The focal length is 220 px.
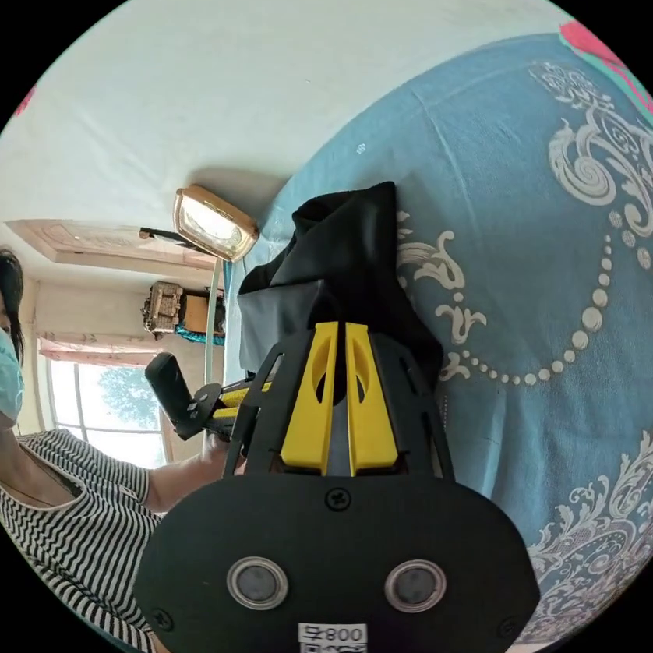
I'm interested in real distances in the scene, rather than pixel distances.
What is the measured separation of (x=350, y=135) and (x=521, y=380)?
2.306ft

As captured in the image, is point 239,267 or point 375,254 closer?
point 375,254

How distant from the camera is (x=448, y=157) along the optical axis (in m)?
0.271

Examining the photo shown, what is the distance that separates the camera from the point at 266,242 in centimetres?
94.9

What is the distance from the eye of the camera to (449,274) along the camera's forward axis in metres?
0.286

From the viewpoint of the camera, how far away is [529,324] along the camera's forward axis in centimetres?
19.0

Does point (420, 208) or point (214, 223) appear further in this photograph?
point (214, 223)

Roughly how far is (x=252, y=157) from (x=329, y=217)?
0.624m

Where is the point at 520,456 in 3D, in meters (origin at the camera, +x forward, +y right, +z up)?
(0.172, 0.237, -0.160)

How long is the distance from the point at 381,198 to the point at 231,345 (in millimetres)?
1237

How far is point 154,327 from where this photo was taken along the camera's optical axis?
8.488 feet

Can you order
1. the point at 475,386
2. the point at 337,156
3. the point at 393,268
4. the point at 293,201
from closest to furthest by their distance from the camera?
the point at 475,386, the point at 393,268, the point at 337,156, the point at 293,201

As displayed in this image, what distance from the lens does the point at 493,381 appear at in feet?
0.728

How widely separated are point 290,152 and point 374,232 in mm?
649

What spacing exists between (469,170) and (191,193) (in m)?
1.082

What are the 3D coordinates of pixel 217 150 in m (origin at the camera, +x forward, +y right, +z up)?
(0.642, -0.441, 0.687)

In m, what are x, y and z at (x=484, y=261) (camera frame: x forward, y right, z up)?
(0.241, 0.212, 0.090)

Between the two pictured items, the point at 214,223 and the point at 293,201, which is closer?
the point at 293,201

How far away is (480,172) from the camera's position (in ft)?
0.759

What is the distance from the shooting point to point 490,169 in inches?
8.54

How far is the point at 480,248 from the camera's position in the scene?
24.5 centimetres

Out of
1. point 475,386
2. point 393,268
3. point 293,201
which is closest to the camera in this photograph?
point 475,386

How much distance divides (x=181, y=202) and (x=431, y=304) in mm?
1203
